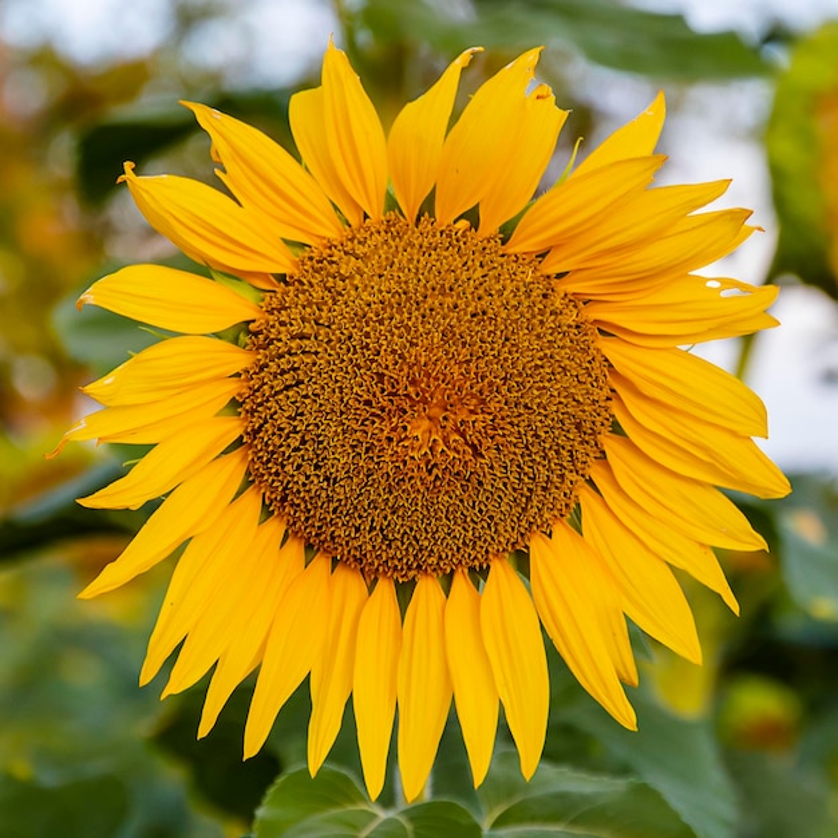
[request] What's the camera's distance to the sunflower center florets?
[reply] 47.1 cm.
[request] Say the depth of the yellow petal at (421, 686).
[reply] 46.3 cm.
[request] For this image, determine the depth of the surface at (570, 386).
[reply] 47.4 cm.
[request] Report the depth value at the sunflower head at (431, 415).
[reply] 47.1 cm.
